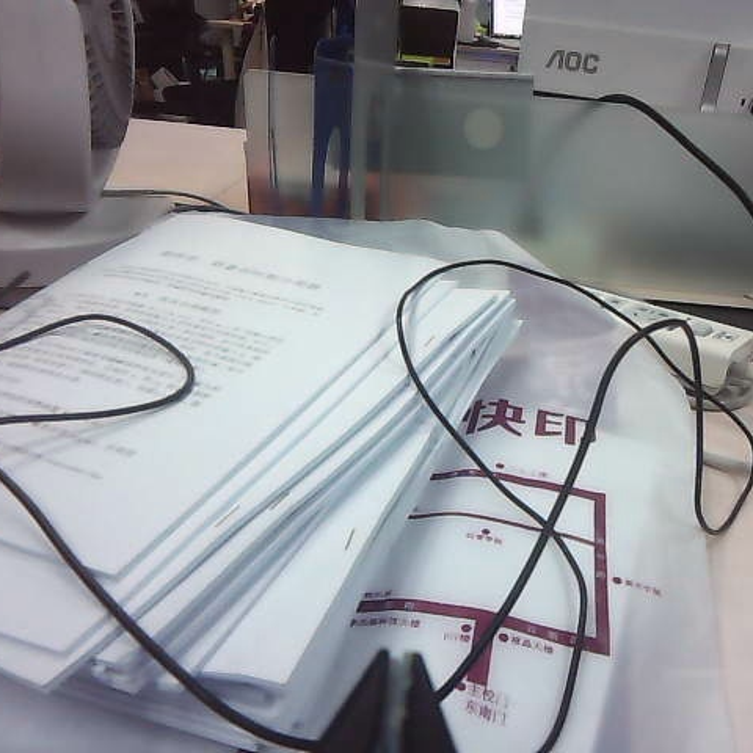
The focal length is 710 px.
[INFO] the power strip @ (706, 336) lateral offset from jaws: right 169 mm
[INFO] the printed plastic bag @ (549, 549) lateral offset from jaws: right 43 mm
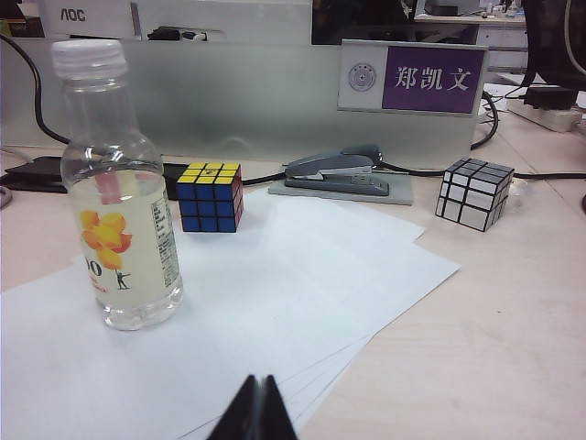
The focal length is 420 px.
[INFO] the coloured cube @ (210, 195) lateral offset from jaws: left 87 mm
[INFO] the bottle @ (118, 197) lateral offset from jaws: left 109 mm
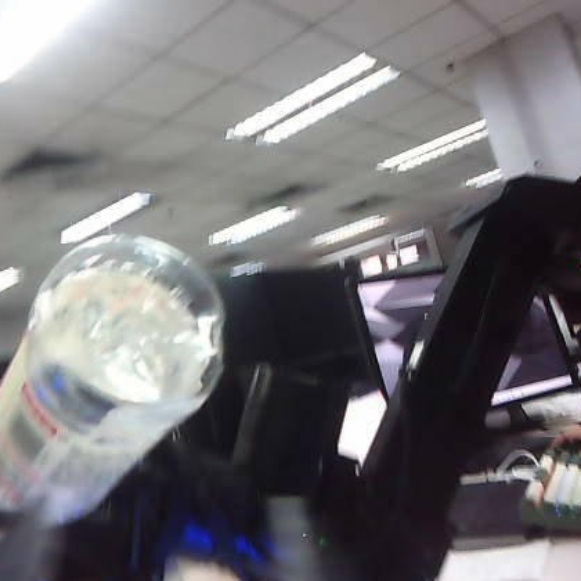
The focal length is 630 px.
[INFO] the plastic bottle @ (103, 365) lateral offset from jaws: left 28 mm
